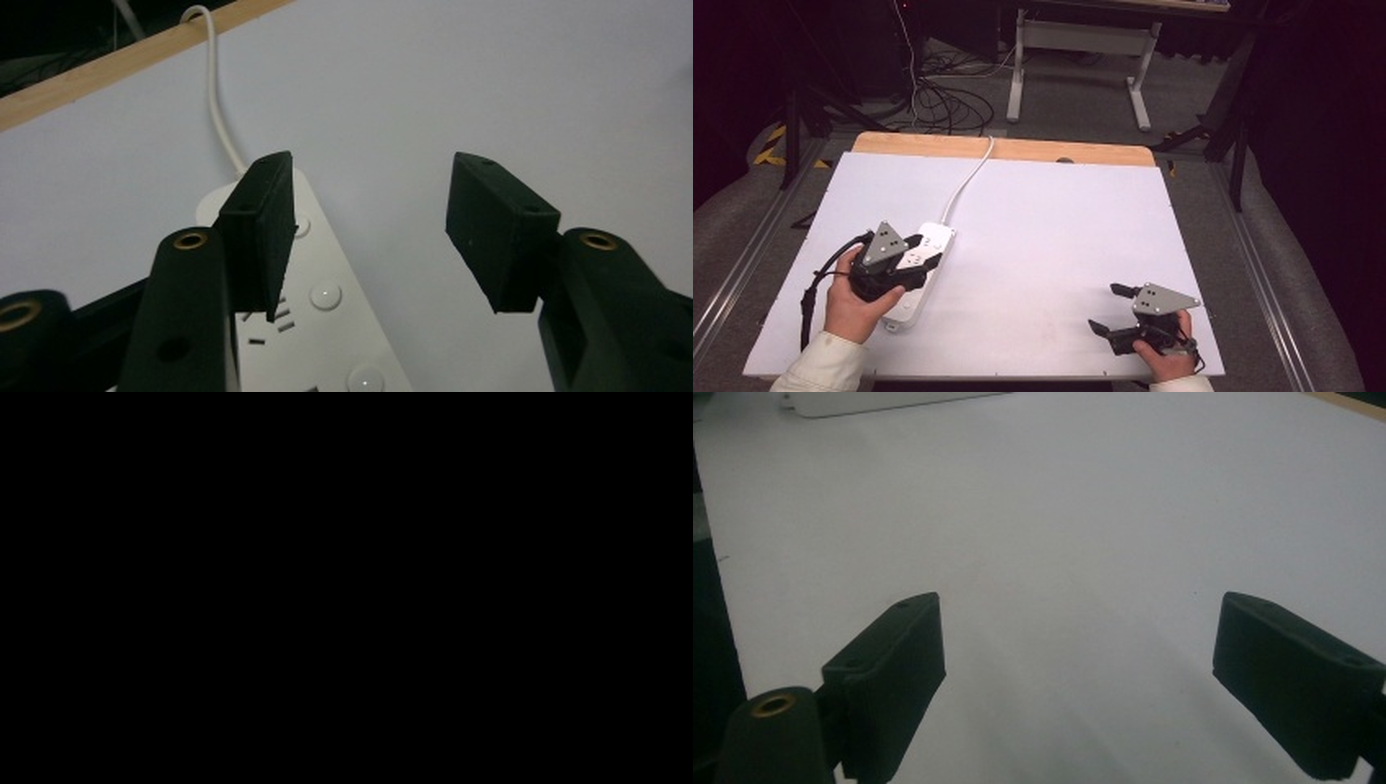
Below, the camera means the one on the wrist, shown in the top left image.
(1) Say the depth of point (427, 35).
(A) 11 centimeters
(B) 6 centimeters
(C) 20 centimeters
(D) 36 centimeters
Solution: D
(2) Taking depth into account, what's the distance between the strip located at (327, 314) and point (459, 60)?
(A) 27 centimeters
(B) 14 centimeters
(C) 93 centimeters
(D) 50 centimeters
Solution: A
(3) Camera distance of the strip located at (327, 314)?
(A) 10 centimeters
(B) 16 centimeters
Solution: B
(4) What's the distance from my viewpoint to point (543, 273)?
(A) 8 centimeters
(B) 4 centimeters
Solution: A
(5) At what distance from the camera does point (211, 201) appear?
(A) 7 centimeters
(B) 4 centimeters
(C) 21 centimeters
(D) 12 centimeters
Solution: C
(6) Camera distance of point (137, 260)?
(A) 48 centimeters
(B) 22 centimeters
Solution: B
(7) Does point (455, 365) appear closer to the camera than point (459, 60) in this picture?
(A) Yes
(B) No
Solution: A
